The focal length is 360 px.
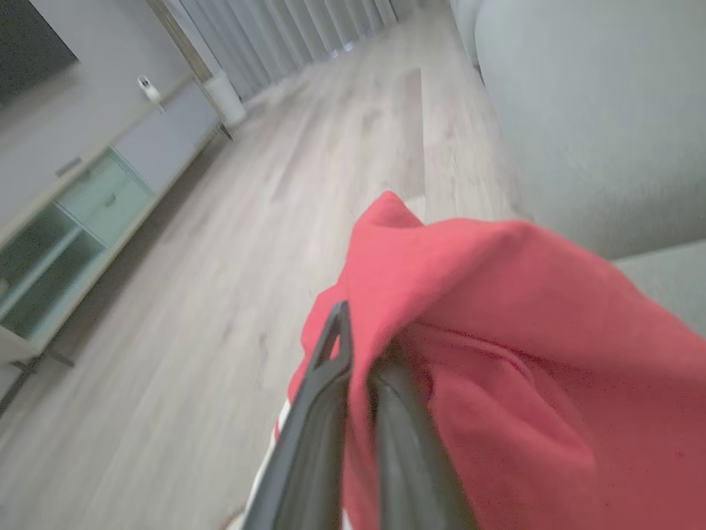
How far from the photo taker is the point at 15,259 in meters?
1.465

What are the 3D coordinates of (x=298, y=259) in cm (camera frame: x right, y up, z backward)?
(-18.6, 1.8, -123.1)

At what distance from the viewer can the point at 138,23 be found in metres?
2.617

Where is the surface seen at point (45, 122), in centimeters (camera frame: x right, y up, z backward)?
(-164.0, 76.3, -189.7)

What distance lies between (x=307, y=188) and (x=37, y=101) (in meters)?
1.599

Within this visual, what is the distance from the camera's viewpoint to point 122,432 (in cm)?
103.4

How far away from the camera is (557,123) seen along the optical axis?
534 mm

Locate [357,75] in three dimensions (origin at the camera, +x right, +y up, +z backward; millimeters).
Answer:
(29, 1273, -2456)

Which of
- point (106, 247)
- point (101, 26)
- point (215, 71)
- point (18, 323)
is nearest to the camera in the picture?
point (18, 323)

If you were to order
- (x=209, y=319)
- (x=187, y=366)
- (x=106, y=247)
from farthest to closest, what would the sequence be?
(x=106, y=247)
(x=209, y=319)
(x=187, y=366)

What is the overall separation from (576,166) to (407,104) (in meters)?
1.402

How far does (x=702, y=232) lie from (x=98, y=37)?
313.5cm

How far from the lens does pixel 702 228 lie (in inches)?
14.68

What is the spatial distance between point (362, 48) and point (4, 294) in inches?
110.43

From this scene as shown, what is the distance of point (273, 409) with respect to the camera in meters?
0.846

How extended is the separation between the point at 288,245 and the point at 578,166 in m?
1.011

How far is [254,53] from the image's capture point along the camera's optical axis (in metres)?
3.375

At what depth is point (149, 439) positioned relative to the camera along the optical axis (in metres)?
0.965

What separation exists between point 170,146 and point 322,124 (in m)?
0.932

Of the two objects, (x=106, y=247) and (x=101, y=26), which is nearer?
(x=106, y=247)

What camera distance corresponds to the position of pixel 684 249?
1.006 ft

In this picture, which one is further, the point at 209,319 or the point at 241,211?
the point at 241,211

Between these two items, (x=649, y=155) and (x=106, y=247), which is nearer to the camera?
(x=649, y=155)
